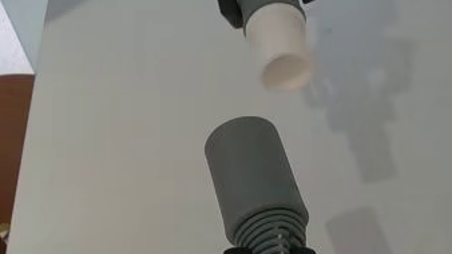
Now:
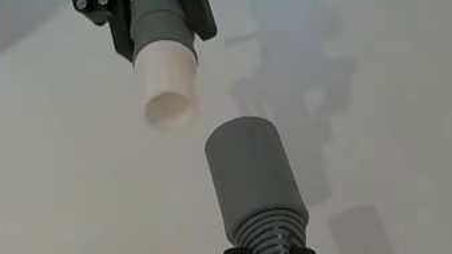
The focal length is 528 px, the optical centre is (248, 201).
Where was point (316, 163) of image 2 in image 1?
[376, 148]
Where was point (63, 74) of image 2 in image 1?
[119, 41]
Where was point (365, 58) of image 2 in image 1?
[430, 44]
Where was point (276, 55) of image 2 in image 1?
[337, 36]
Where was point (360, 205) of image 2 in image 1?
[421, 193]
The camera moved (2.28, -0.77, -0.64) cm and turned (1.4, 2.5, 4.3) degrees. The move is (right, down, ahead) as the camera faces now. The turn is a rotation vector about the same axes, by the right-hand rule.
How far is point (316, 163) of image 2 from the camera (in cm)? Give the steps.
Match in image 1: (376, 148)
Lens distortion: small
Without the rotation = (376, 148) rotated by (-1.4, -2.5, -4.3) degrees = (348, 153)
Disparity in x = 348 - 316 = 32 px
Pixels from centre = 348 - 248 = 100 px
Depth = (focal length * move right - pixels from centre * move ahead) / disparity = (528 * 2.28 - 100 * (-0.64)) / 32 = (1203.84 - (-64)) / 32 = 1267.84 / 32 = 39.6 cm
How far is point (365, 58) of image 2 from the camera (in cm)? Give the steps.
Match in image 1: (430, 44)
Lens distortion: small
Without the rotation = (430, 44) rotated by (-1.4, -2.5, -4.3) degrees = (392, 48)
Disparity in x = 392 - 365 = 27 px
Pixels from centre = 392 - 248 = 144 px
Depth = (focal length * move right - pixels from centre * move ahead) / disparity = (528 * 2.28 - 144 * (-0.64)) / 27 = (1203.84 - (-92.16)) / 27 = 1296 / 27 = 48.0 cm
